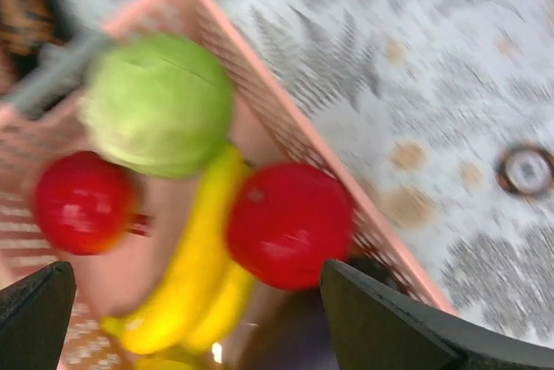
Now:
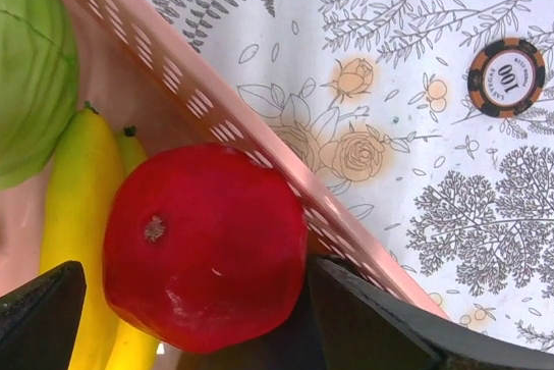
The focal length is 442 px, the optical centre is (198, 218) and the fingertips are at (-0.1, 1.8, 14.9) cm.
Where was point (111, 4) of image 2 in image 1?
[258, 84]
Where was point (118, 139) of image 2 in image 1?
[243, 164]
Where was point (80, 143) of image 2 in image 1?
[223, 156]
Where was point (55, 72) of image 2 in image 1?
[220, 114]
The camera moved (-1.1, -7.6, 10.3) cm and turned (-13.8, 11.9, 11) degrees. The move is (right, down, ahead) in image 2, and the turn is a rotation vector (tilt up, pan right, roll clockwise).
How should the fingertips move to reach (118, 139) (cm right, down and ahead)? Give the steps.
Same point in image 1: (243, 164)
Lens distortion: small
Without the rotation = (243, 164) rotated by (13.8, -11.9, -11) degrees = (128, 51)
Parallax in y = 51 - 139 = -88 px
Pixels from centre = 51 - 218 = -167 px
Depth = (focal length * move down - pixels from centre * move ahead) / parallax = (442 * (-7.6) - (-167) * 10.3) / (-88) = (-3359.2 - (-1720.1)) / (-88) = -1639.1 / (-88) = 18.6 cm
Right of the camera = (x - centre x) * depth / focal length = (118 - 198) * 18.6 / 442 = -3.4 cm
Down from the camera = (y - centre y) * depth / focal length = (139 - 218) * 18.6 / 442 = -3.3 cm
Offset = (right, down, depth) - fingertips = (-3.4, -3.3, 18.6) - (-0.1, 1.8, 14.9) = (-3.3, -5.1, 3.7) cm
Is that point where the fingertips would close? no
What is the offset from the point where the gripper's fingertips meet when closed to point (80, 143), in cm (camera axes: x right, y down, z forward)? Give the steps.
Same point in image 1: (223, 156)
Lens distortion: small
Without the rotation = (223, 156) rotated by (13.8, -11.9, -11) degrees = (105, 45)
Parallax in y = 45 - 143 = -98 px
Pixels from centre = 45 - 218 = -173 px
Depth = (focal length * move down - pixels from centre * move ahead) / parallax = (442 * (-7.6) - (-173) * 10.3) / (-98) = (-3359.2 - (-1781.9)) / (-98) = -1577.3 / (-98) = 16.1 cm
Right of the camera = (x - centre x) * depth / focal length = (80 - 198) * 16.1 / 442 = -4.3 cm
Down from the camera = (y - centre y) * depth / focal length = (143 - 218) * 16.1 / 442 = -2.7 cm
Offset = (right, down, depth) - fingertips = (-4.3, -2.7, 16.1) - (-0.1, 1.8, 14.9) = (-4.2, -4.5, 1.2) cm
Is that point where the fingertips would close? no
